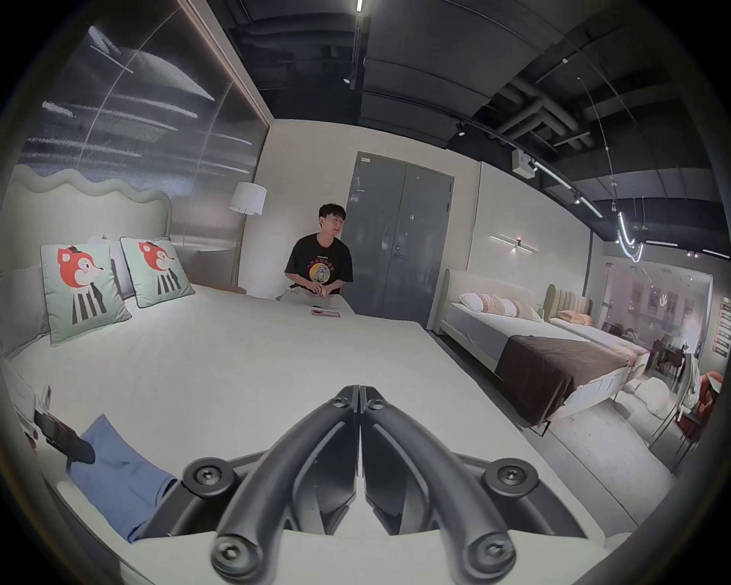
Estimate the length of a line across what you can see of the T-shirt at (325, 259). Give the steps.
Real size ≈ 49.0 cm
Opposite edges: (292, 249), (352, 268)
Size in the image = √((352 - 292)² + (268 - 249)²) = 63 px
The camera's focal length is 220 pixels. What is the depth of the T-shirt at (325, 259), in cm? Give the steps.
Depth = focal length × real size / size in the image = 220 × 49.0 / 63 = 171.1 cm
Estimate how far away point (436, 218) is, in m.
2.854
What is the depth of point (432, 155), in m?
2.668
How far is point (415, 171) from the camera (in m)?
2.701
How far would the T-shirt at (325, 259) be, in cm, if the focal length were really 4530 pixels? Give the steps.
Depth = focal length × real size / size in the image = 4530 × 49.0 / 63 = 3523.3 cm
